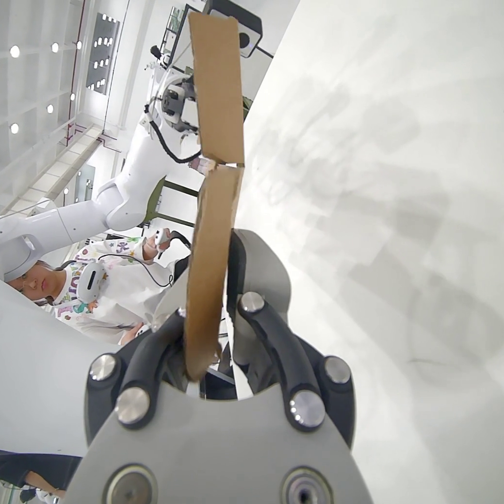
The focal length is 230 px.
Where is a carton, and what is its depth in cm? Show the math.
Pixel: (214, 145)
Edge pixels: (213, 362), (217, 17)
Size in pixels = √((217 − 213)² + (362 − 17)²) = 345 px
True size ≈ 12.8 cm
Distance = focal length × true size / size in pixels = 230 × 12.8 / 345 = 8.5 cm
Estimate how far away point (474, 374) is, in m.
0.13
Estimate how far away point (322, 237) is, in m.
0.29
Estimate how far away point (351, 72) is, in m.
0.29
